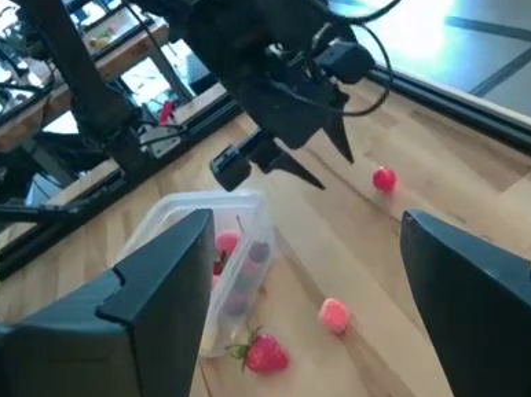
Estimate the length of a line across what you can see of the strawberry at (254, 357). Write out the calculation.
True size ≈ 3.7 cm
Edges: (242, 366), (278, 343)
Size in the image = √((278 - 242)² + (366 - 343)²) = 43 px
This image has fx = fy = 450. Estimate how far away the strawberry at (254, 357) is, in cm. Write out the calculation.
Distance = focal length × true size / size in the image = 450 × 3.7 / 43 = 38.7 cm
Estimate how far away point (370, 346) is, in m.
0.349
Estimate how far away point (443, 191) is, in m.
0.429
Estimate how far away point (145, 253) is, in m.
0.080
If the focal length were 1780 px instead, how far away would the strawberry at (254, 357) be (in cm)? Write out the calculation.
Distance = focal length × true size / size in the image = 1780 × 3.7 / 43 = 153.2 cm
